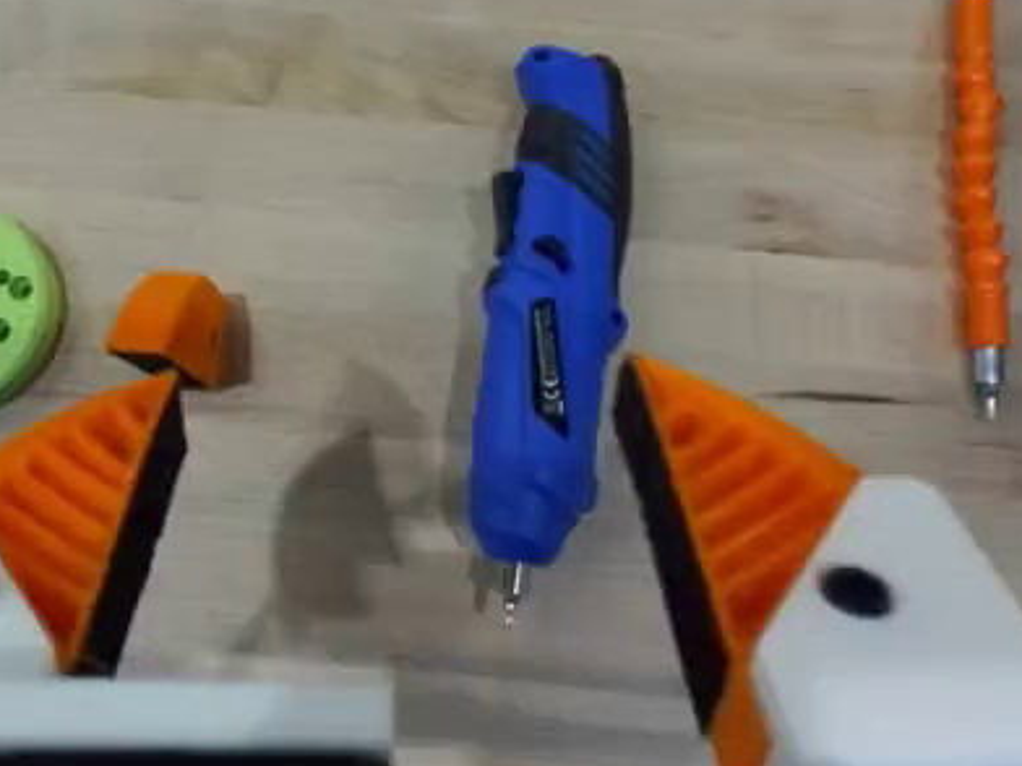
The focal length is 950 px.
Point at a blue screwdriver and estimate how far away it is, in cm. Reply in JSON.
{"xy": [556, 319], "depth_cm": 35.2}
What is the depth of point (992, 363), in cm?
38.1
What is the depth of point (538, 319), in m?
0.352
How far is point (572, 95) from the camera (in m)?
0.378
